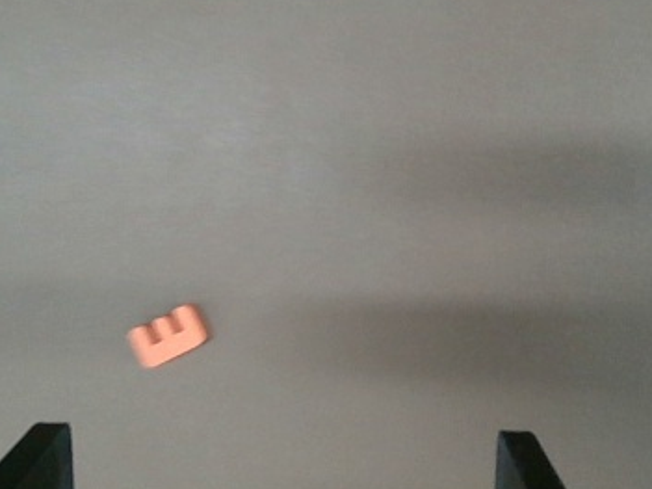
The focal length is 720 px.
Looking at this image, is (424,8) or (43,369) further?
(43,369)

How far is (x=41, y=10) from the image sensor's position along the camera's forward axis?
1.095ft

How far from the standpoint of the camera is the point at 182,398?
13.85 inches

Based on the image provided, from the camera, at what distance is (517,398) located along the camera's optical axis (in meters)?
0.340

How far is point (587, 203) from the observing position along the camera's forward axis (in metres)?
0.327

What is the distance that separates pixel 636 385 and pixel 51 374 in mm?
278

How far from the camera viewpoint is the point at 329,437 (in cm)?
34.9

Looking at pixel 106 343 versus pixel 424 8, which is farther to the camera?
pixel 106 343

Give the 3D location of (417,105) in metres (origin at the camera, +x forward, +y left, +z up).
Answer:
(0.327, -0.042, 0.064)

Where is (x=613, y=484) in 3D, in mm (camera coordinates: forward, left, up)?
(342, -134, -111)

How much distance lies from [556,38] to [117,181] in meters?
0.214

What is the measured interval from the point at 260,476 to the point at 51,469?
0.730 feet

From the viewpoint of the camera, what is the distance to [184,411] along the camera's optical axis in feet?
1.156

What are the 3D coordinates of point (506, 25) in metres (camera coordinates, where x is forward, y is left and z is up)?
(0.320, -0.082, 0.100)

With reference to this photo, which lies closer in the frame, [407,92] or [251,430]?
[407,92]

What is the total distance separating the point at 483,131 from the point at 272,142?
0.098m

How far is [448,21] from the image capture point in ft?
1.054

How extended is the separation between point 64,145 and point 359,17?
15.2 cm

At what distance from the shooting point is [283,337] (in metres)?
0.345

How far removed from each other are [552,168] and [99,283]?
0.220 metres

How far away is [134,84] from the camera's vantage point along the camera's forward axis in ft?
1.099
